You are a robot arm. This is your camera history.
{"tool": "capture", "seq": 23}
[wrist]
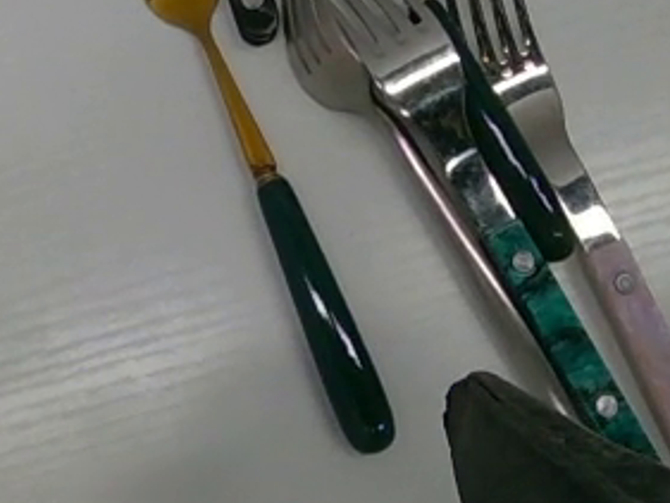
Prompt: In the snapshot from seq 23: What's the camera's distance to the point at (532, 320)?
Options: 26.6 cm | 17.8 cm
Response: 26.6 cm

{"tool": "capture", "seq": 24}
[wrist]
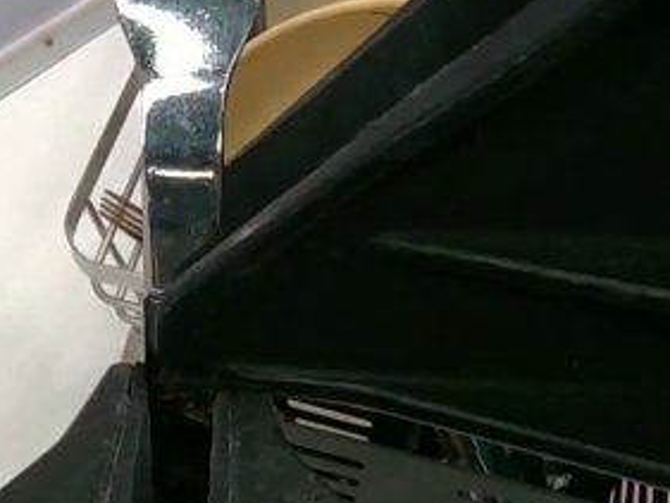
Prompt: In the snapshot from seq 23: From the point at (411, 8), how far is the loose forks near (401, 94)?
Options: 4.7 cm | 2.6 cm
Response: 2.6 cm

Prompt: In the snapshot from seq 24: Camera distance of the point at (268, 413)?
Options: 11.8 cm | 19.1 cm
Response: 11.8 cm

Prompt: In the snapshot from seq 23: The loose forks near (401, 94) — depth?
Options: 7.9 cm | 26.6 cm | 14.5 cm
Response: 26.6 cm

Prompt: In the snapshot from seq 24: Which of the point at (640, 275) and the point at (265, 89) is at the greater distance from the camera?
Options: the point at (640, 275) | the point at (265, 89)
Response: the point at (265, 89)

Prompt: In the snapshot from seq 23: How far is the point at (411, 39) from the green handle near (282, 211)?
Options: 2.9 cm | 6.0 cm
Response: 6.0 cm

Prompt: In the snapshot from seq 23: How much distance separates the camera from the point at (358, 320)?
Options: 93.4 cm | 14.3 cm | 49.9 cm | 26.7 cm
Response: 26.7 cm

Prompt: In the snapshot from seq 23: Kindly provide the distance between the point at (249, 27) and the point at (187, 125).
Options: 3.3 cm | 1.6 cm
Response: 3.3 cm

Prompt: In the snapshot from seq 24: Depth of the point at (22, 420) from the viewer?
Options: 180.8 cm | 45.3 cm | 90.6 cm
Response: 45.3 cm

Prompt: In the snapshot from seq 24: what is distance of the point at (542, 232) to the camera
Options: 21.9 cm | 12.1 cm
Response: 12.1 cm

